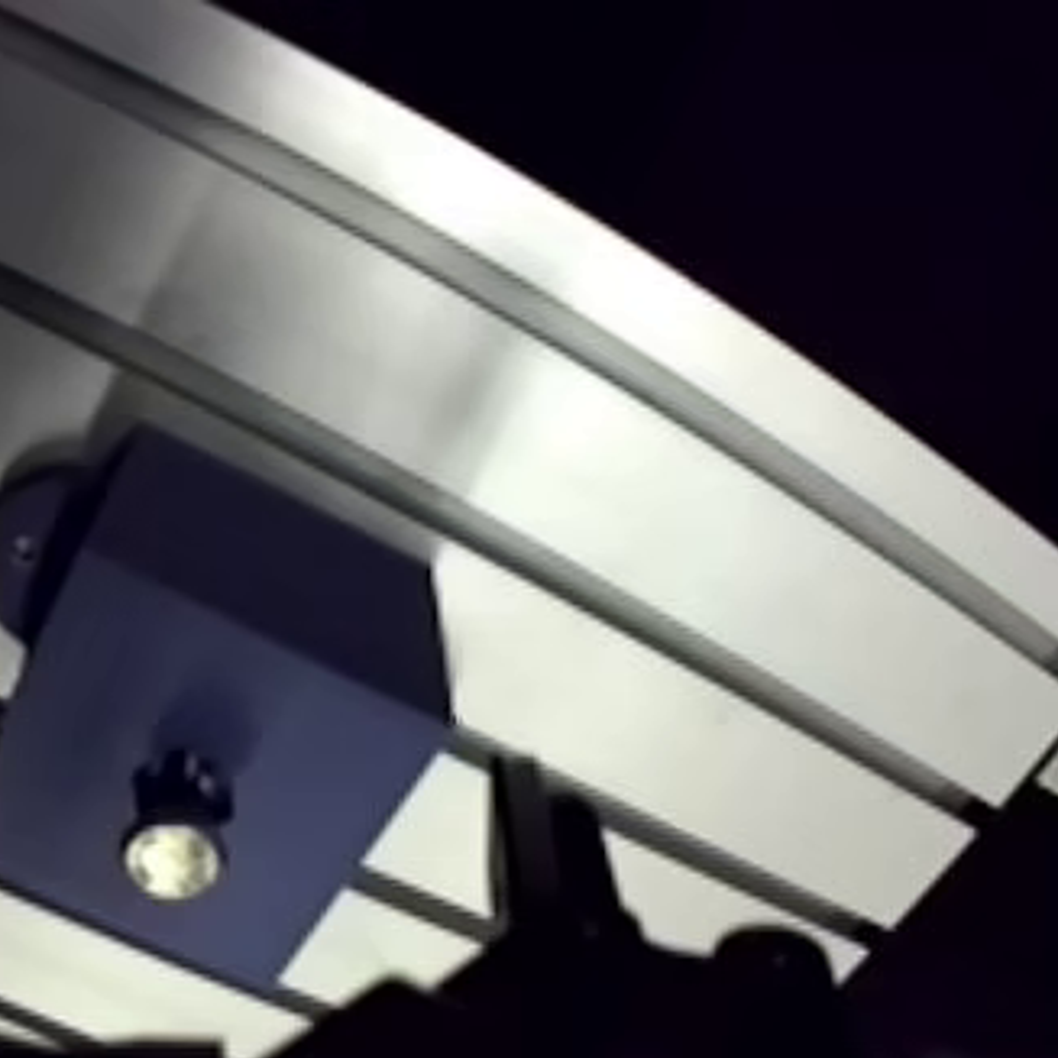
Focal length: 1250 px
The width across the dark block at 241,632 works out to 73 mm.
